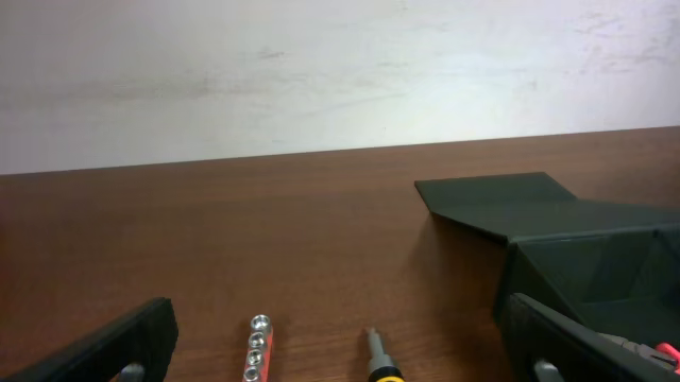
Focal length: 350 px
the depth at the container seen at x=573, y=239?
I'd say 271 mm.
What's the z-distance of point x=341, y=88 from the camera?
Looks like 589 mm.
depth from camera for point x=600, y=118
I'd estimate 674 mm.
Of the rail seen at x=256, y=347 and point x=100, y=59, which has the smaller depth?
Should be the rail seen at x=256, y=347.
